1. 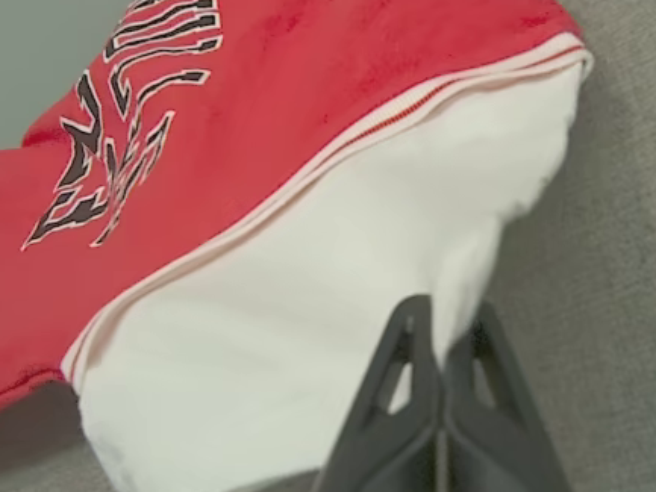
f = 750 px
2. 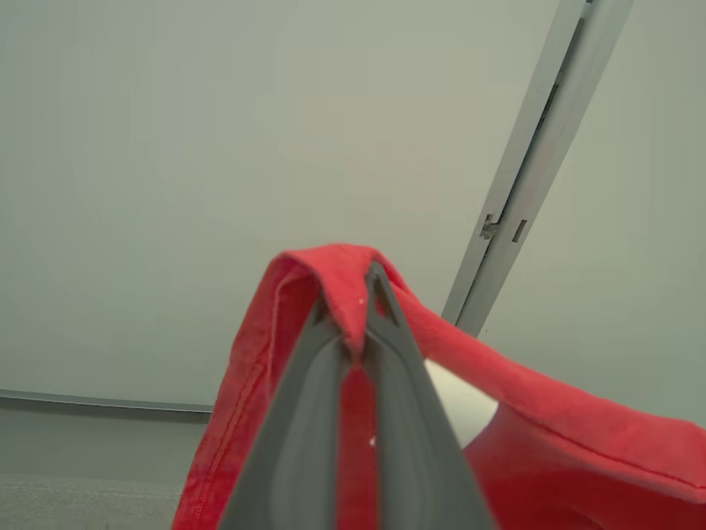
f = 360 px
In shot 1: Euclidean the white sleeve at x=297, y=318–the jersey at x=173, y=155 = 5.5 inches
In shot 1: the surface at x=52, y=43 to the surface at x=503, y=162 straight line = 31.2 inches
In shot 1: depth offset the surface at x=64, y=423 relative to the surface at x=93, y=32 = -21.4 inches
